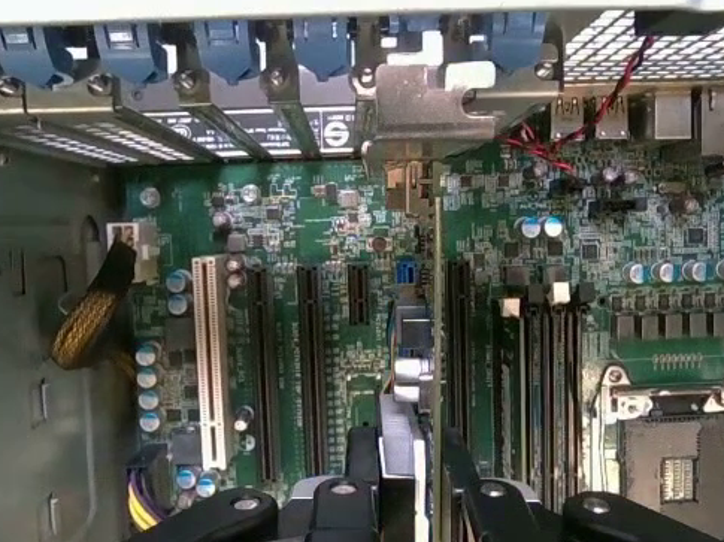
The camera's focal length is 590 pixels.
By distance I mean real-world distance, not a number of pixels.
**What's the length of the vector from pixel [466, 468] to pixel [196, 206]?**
About 166 millimetres.

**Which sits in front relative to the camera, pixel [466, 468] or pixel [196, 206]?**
Pixel [466, 468].

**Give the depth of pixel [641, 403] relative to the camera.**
About 247 millimetres.

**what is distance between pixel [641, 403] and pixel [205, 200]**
About 201 millimetres.

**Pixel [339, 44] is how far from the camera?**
About 120 millimetres.

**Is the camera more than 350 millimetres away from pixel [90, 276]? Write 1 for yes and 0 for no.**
0

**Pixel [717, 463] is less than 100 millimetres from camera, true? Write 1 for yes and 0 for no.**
0

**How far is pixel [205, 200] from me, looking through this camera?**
About 243 millimetres.

